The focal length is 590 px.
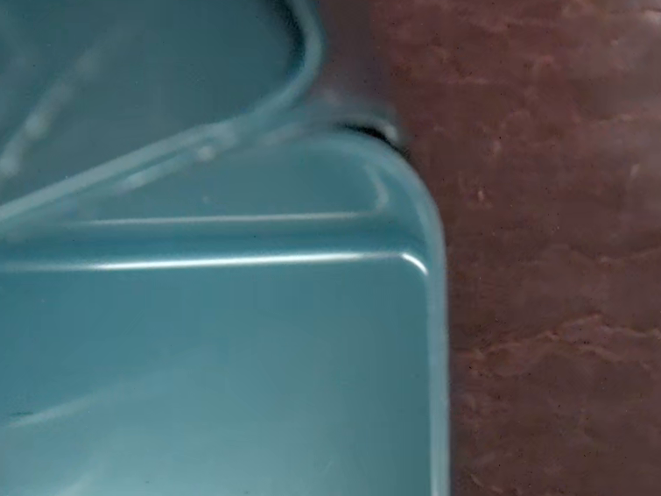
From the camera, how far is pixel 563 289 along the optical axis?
11.3cm

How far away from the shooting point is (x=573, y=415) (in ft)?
0.357

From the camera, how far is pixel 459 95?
0.123 meters

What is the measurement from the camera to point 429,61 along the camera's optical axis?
126 mm

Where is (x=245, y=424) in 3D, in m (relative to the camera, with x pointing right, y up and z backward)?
(-0.016, -0.032, -0.117)

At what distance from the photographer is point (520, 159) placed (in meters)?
0.118

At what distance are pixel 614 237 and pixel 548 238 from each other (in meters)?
0.013

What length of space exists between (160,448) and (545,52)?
0.106 metres

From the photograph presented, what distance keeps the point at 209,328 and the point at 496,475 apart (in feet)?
0.205

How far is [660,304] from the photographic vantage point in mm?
107

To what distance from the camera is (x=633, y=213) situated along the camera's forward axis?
111 millimetres

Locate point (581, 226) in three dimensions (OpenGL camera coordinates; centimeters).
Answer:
(5.1, 0.4, -11.3)

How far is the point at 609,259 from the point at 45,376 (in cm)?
11.2

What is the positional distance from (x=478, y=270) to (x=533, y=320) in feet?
0.048

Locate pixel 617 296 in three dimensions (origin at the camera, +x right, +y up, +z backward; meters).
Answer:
(0.057, -0.009, -0.110)

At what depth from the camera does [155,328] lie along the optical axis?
4.67 inches

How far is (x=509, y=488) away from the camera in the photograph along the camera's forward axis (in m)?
0.110

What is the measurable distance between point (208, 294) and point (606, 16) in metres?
0.093
